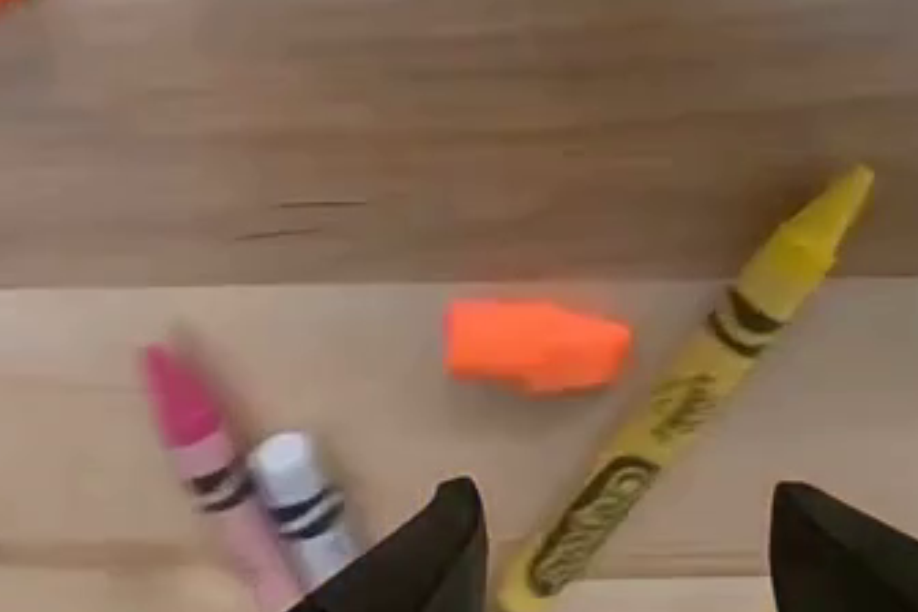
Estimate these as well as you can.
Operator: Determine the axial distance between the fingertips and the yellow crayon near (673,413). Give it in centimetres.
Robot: About 1.5 centimetres.
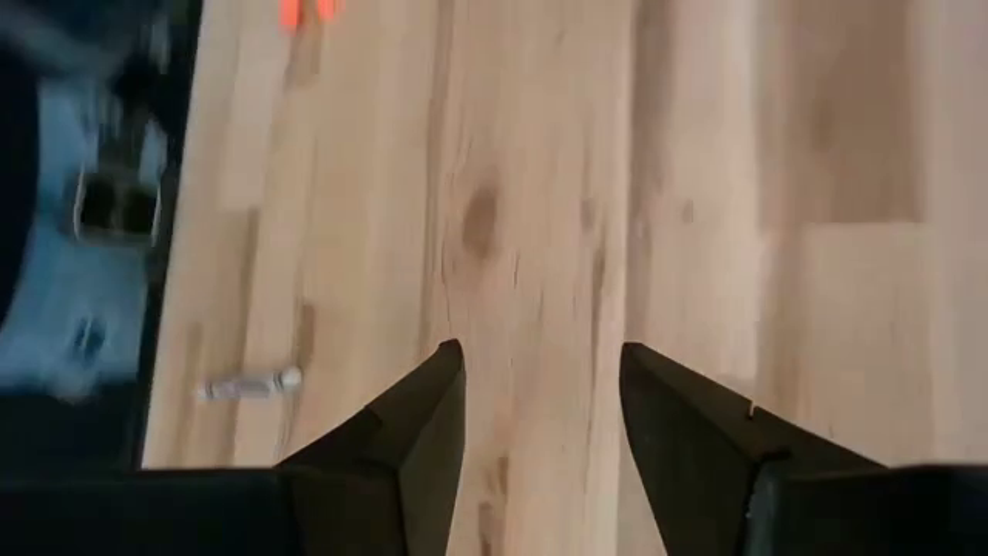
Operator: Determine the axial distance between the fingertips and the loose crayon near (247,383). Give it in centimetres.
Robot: About 14.7 centimetres.
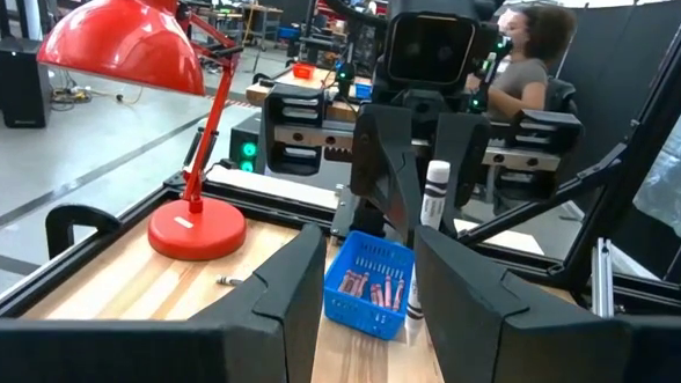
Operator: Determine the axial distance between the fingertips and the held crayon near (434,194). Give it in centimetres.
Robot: About 5.0 centimetres.
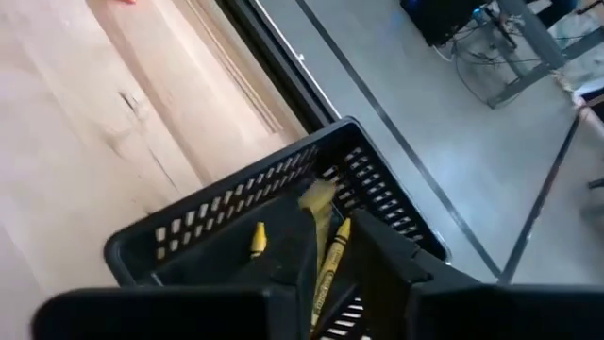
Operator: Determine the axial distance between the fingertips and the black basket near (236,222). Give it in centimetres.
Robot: About 6.8 centimetres.
